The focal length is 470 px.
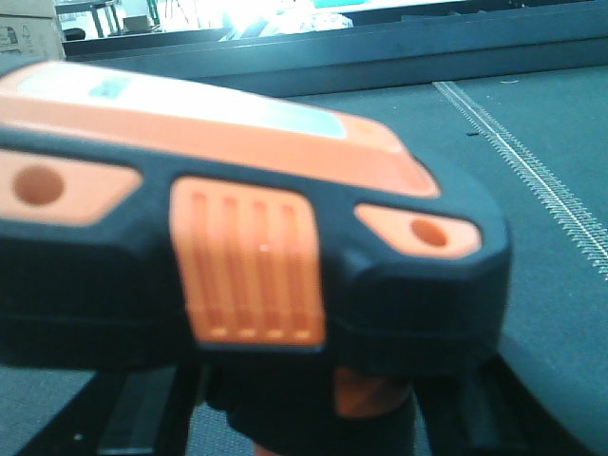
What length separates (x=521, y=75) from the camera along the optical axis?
2.229 feet

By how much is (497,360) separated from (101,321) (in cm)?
6.4

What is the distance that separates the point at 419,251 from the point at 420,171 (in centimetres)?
2.1

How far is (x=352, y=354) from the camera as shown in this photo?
0.217 ft

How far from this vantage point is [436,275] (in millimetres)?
60

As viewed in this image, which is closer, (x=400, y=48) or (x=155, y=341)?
(x=155, y=341)

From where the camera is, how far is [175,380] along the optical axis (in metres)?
0.087

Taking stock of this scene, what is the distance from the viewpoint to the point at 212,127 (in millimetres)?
71

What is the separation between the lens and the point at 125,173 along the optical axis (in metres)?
0.061

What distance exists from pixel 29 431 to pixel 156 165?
0.230m

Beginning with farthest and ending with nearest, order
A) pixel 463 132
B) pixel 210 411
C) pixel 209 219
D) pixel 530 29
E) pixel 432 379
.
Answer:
pixel 530 29 → pixel 463 132 → pixel 210 411 → pixel 432 379 → pixel 209 219

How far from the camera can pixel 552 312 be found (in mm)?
271

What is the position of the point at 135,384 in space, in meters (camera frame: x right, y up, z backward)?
(-0.030, -0.031, -0.085)

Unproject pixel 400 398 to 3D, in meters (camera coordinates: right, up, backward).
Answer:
(0.019, -0.037, -0.095)

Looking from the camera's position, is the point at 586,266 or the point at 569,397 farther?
the point at 586,266

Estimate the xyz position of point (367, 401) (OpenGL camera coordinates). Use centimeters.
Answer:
(1.2, -3.6, -8.9)

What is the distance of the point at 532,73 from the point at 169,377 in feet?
2.402

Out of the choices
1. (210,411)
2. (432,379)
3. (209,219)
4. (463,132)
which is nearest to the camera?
(209,219)

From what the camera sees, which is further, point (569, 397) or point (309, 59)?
point (309, 59)

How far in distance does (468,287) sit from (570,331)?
23.8 cm

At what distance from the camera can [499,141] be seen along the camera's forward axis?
484 mm

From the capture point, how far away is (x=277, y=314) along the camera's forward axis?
63 mm
